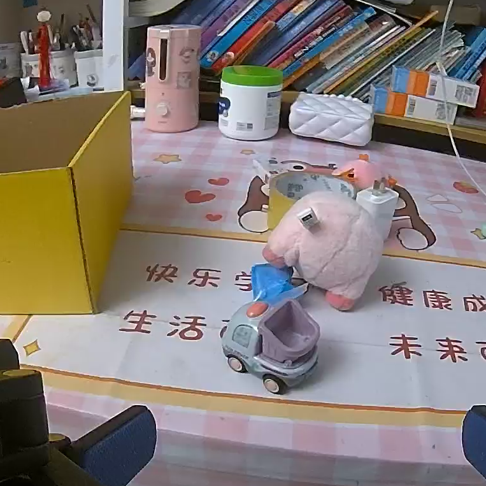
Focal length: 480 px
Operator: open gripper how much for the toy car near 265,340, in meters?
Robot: 0.062 m.
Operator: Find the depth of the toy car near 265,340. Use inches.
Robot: 11.5 in.
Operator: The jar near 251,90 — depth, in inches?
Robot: 24.7 in.
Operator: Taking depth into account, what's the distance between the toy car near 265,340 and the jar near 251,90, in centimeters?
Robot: 46.6 cm.
